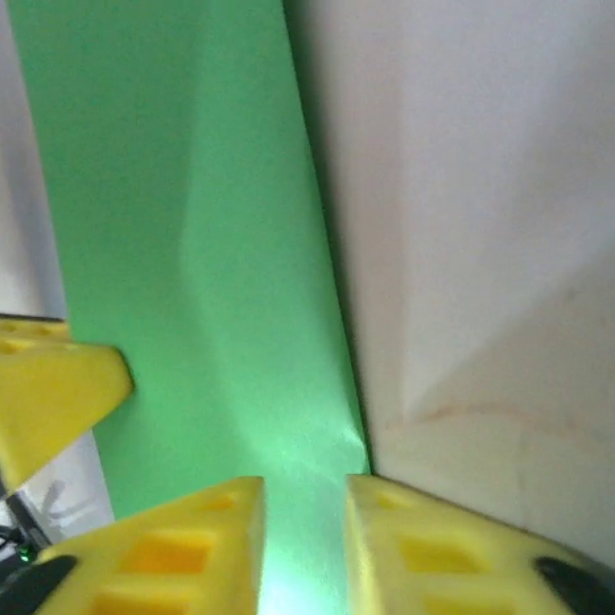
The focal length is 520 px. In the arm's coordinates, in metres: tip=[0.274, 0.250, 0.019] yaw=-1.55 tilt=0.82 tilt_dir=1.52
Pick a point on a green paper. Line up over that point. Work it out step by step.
Green paper: pixel (197, 238)
Going straight down, the gripper lands at: (331, 484)
Offset right in the image ≈ -0.039 m
Offset up in the image ≈ 0.040 m
Image right, in the arm's axes = (cos(yaw), sin(yaw)) = (cos(-1.55), sin(-1.55)) = (0.021, -1.000)
Image up, in the arm's axes = (-sin(yaw), cos(yaw)) = (1.000, 0.021)
Move = offset right * image right + offset up * image up = -0.039 * (0.021, -1.000) + 0.040 * (1.000, 0.021) = (0.039, 0.040) m
Goal = tip + move = (0.274, 0.250) + (0.039, 0.040) = (0.313, 0.290) m
Length of the move = sqrt(0.039^2 + 0.040^2) = 0.056 m
Lined up to begin with (within 0.02 m)? 0.056 >= 0.02, so no
